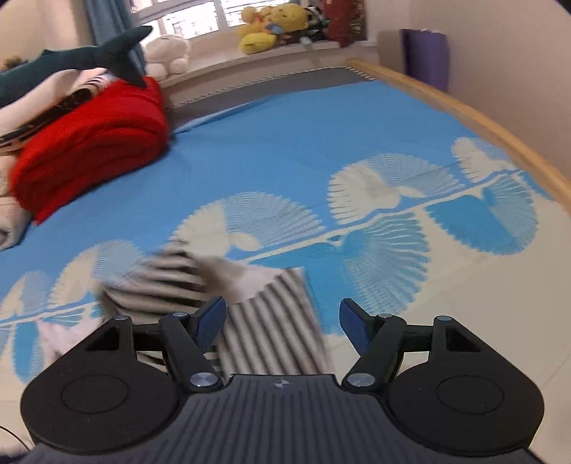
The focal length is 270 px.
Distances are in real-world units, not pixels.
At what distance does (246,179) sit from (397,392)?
0.52 metres

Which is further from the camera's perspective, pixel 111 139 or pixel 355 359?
pixel 111 139

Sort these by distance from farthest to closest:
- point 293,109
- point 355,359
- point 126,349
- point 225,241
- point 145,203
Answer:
1. point 293,109
2. point 145,203
3. point 225,241
4. point 355,359
5. point 126,349

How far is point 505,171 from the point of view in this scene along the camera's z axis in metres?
0.41

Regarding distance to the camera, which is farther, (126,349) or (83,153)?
(83,153)

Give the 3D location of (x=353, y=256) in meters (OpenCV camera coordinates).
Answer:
(0.095, 0.024, 0.362)

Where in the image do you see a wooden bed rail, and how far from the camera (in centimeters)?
[463,110], 55.3 centimeters

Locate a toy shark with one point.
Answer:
(70,60)

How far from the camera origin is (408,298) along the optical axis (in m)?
0.30

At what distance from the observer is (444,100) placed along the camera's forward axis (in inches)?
23.88

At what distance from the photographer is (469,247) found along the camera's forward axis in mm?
331

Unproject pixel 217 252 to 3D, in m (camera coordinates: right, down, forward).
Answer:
(-0.105, 0.021, 0.412)

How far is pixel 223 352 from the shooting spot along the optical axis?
11.74 inches

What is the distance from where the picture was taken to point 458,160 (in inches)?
18.26

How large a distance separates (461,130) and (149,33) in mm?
901

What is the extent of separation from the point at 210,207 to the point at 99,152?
1.410ft

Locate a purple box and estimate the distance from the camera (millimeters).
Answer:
(424,57), 818 millimeters

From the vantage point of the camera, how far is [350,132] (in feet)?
1.96

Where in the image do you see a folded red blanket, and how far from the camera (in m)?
[92, 142], 0.547 m

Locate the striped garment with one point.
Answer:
(271, 331)

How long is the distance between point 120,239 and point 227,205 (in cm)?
24.4

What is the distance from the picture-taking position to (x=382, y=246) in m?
0.36
